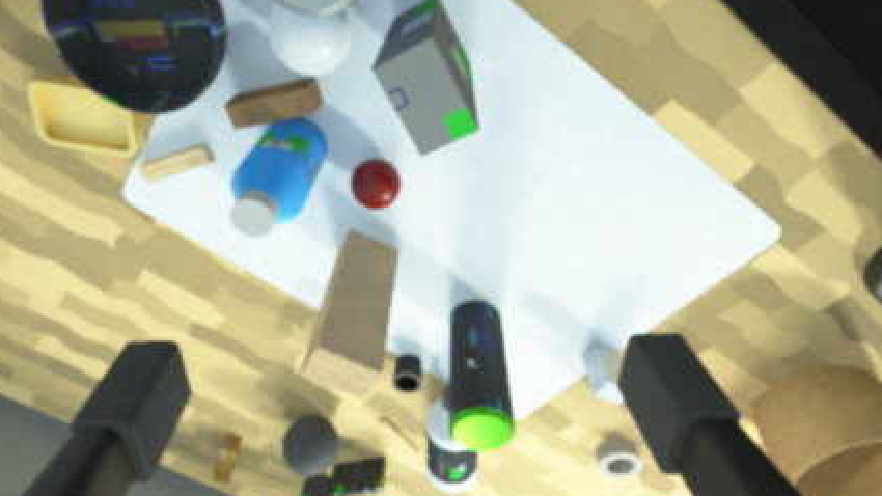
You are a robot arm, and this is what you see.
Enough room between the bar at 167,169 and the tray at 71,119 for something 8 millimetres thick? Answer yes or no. yes
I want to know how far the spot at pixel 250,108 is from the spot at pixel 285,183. 81 millimetres
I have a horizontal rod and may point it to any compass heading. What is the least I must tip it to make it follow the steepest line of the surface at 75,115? 0 degrees
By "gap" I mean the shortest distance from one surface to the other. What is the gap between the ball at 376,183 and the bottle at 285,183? 25 millimetres
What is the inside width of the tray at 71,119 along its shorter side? 45 millimetres
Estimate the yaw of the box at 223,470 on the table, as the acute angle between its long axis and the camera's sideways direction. 69 degrees
